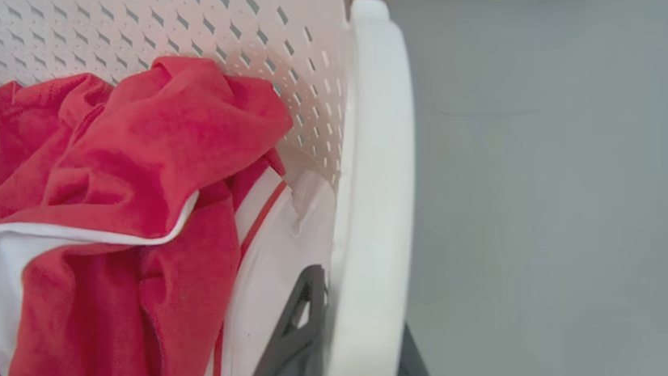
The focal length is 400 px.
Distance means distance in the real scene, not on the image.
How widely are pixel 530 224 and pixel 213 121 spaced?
19.1 centimetres

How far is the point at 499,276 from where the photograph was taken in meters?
0.232

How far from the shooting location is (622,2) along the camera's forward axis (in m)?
0.266

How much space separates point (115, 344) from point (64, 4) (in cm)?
14.1

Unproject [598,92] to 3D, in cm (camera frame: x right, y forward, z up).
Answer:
(16.9, 25.7, 6.1)

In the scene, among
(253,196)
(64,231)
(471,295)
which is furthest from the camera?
(471,295)

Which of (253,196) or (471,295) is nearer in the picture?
(253,196)

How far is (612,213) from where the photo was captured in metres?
0.236

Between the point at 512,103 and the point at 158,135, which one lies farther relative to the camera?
the point at 512,103

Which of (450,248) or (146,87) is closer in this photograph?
(146,87)

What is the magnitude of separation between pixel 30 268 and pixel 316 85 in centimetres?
11.5

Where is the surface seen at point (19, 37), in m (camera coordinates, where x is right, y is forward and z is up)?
(-0.147, 0.186, 0.070)

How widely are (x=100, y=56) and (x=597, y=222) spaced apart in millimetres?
282

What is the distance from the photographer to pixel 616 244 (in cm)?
23.0

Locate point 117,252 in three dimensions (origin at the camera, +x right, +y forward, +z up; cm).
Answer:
(-7.6, 14.0, -2.3)

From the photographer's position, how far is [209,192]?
0.152 m

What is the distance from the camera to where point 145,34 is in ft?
0.582

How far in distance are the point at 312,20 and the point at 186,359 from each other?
127mm

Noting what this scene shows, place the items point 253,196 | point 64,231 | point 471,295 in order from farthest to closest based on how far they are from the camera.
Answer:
point 471,295 → point 253,196 → point 64,231

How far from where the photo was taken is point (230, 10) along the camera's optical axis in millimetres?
156

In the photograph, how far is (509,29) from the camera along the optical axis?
0.275 metres

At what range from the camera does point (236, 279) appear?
0.160m
